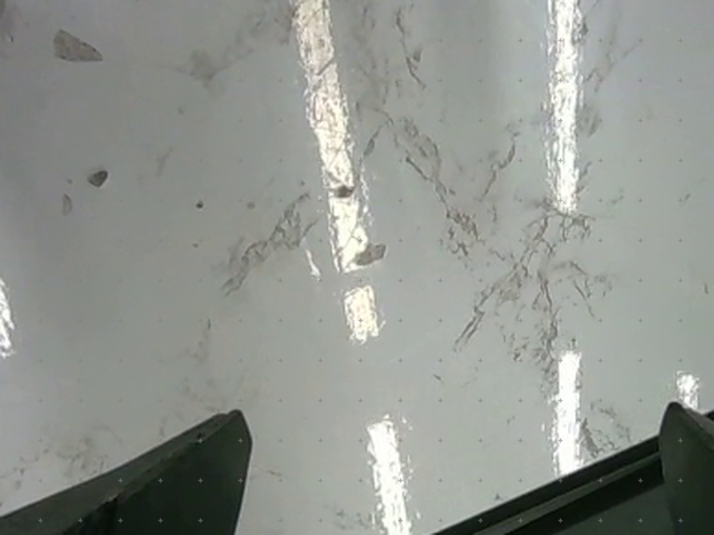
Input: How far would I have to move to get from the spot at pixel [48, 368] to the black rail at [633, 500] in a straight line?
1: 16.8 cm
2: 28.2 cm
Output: 2: 28.2 cm
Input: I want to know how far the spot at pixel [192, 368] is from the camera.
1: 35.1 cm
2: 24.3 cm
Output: 2: 24.3 cm
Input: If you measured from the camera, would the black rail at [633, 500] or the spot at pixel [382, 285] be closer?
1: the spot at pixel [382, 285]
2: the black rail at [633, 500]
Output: 1: the spot at pixel [382, 285]
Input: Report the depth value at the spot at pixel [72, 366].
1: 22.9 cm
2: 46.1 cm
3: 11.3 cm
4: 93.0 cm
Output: 1: 22.9 cm
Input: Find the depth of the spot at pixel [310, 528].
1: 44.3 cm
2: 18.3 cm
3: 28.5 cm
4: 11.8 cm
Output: 3: 28.5 cm
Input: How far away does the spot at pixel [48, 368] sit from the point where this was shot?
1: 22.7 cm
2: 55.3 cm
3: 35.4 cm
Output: 1: 22.7 cm
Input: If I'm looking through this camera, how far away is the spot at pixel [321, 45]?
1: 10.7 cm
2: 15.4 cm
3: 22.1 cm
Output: 3: 22.1 cm
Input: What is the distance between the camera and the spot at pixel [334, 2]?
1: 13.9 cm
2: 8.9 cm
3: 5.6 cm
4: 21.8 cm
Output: 4: 21.8 cm
